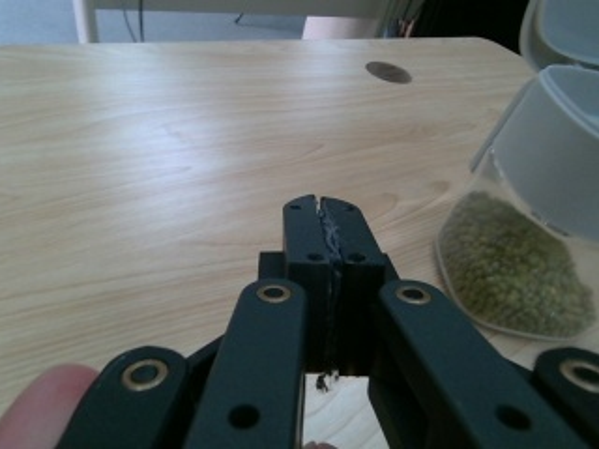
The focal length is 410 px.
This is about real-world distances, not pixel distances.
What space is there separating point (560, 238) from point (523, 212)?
1.6 cm

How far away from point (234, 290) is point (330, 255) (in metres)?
0.108

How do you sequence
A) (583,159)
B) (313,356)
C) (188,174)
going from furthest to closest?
(188,174), (583,159), (313,356)

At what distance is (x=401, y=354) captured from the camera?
0.066 metres

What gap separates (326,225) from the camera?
101 millimetres

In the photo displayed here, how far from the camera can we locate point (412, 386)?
0.205 feet

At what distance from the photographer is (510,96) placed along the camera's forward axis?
0.436m

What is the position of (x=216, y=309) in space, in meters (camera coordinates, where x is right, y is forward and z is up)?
(-0.037, 0.177, -0.038)

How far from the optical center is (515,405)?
2.02 inches

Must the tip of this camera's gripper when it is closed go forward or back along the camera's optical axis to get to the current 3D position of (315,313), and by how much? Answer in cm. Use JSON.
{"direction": "back", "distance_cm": 2.9}

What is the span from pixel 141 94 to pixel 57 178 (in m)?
0.103

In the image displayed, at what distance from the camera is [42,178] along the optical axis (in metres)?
0.210

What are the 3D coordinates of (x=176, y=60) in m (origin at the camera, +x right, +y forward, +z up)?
(-0.104, 0.335, 0.138)

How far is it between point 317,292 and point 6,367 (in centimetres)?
13.1

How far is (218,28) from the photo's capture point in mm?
2038

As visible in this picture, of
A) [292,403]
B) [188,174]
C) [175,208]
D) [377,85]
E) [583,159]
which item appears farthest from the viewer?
[377,85]

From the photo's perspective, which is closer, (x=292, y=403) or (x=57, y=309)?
(x=292, y=403)

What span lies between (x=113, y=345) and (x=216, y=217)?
0.278ft

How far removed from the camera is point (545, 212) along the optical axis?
16.0 centimetres

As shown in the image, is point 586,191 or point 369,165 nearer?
point 586,191

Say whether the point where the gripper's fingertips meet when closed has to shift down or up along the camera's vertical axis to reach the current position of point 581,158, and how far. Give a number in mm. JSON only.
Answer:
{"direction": "up", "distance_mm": 30}

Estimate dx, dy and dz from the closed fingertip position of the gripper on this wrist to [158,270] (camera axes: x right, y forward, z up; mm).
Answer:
(-70, 72, -15)

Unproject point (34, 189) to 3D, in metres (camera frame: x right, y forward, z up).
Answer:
(-0.139, 0.204, 0.018)

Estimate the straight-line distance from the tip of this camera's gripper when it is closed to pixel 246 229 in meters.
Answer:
0.108

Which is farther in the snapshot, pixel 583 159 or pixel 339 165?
pixel 339 165

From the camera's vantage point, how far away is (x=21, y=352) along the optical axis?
0.477 feet

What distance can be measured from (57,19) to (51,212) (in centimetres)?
212.2
